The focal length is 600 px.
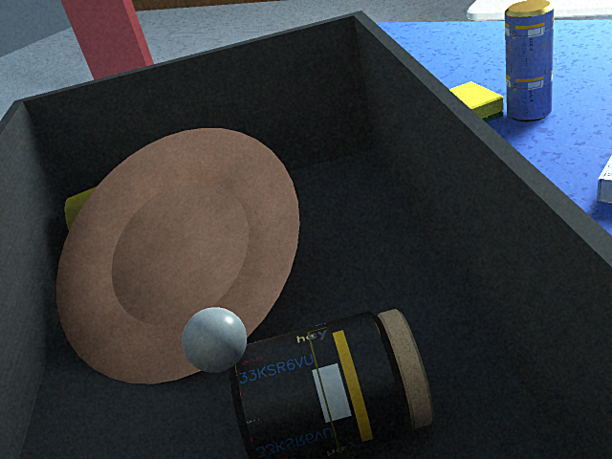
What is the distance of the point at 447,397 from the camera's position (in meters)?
0.42

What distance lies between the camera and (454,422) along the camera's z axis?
0.41 meters

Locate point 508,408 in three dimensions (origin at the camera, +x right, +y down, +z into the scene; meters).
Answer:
(0.137, 0.122, 0.407)

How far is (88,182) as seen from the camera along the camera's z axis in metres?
0.72

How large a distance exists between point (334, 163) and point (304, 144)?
4.4 centimetres

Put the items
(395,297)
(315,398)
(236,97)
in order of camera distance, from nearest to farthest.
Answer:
1. (315,398)
2. (395,297)
3. (236,97)

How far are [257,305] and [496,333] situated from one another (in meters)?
0.19

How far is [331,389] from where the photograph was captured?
0.36m

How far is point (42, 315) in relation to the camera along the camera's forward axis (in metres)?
0.56

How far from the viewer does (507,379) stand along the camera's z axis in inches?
16.81

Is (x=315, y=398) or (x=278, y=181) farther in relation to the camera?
(x=278, y=181)

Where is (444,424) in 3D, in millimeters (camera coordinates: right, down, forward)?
(94, 132, 407)

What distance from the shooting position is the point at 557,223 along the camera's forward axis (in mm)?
300

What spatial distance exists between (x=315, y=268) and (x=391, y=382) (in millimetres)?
232

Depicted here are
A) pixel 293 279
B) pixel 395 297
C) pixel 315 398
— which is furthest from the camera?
pixel 293 279

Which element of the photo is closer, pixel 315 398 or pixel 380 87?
pixel 315 398

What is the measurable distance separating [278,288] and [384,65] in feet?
0.81

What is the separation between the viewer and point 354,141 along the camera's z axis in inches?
29.41

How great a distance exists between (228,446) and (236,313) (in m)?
0.11

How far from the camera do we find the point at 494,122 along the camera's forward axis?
2.475 feet

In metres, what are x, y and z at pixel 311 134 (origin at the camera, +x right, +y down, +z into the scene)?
(0.006, -0.116, 0.733)

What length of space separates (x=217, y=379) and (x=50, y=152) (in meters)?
0.37
